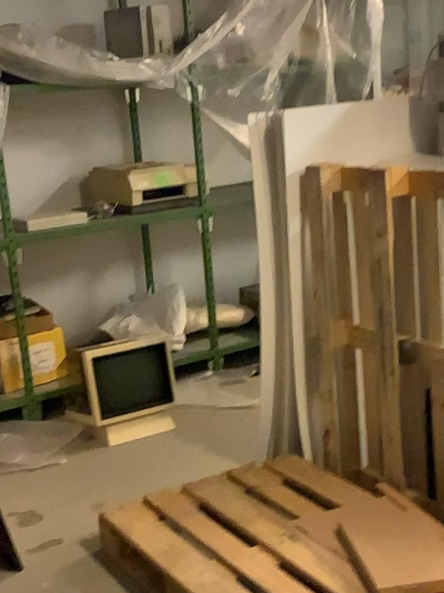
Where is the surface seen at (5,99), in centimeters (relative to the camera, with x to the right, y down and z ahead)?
(-95, -86, 449)

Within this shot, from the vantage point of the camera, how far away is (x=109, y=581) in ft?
10.4

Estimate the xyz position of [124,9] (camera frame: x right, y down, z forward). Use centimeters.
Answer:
(-48, -140, 499)

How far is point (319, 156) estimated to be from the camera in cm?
363

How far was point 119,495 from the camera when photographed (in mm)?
3824

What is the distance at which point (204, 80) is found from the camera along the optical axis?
4739mm

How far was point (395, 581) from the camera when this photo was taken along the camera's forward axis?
271 cm

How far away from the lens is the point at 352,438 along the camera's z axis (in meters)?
3.60

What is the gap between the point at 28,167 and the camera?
463 cm

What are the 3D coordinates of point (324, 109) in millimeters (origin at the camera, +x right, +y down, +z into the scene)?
(373, -679, 3691)

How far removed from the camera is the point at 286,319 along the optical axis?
3713mm

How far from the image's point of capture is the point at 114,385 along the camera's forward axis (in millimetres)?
4481
